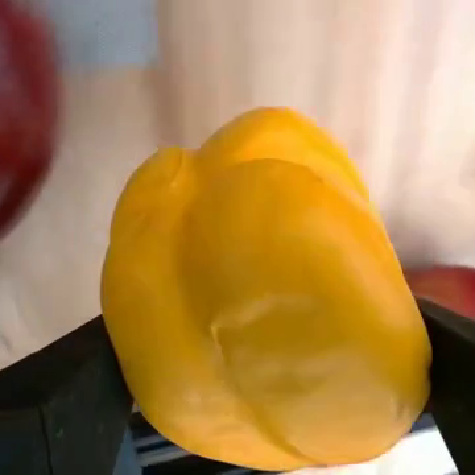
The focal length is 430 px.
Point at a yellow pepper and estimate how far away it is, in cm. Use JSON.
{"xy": [263, 290], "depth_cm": 7.6}
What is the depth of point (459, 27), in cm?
21.4
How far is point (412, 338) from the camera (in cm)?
8.3
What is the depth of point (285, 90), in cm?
20.1
